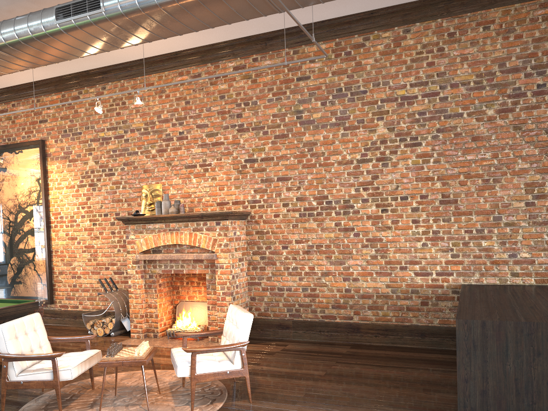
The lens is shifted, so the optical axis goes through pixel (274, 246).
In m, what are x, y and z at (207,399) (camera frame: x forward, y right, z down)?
(4.59, -0.64, 1.48)

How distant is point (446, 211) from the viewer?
606 cm

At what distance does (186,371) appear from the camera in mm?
4306

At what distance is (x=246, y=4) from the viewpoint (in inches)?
169

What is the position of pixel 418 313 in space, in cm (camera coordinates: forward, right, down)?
(625, 190, 89)

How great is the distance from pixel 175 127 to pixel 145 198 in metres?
1.25

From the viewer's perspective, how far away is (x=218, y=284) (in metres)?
6.77

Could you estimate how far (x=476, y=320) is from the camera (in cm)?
382

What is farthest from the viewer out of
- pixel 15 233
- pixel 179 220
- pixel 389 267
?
pixel 15 233

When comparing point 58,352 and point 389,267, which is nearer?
point 58,352

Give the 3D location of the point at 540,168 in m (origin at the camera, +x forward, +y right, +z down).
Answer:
(5.63, 3.16, -0.92)

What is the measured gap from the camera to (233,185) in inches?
284

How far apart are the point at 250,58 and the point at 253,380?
181 inches

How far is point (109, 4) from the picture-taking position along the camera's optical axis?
442 cm

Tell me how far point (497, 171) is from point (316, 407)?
12.0ft

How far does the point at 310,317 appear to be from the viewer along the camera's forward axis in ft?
22.4

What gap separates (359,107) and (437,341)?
3.27 metres

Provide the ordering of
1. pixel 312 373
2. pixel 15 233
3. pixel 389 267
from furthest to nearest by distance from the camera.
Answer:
pixel 15 233 → pixel 389 267 → pixel 312 373

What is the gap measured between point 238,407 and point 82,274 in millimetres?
5203

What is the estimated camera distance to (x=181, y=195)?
24.8 feet

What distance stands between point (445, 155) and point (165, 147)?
14.0 feet

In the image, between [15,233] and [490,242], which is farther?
[15,233]

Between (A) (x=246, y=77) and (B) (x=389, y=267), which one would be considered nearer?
(B) (x=389, y=267)
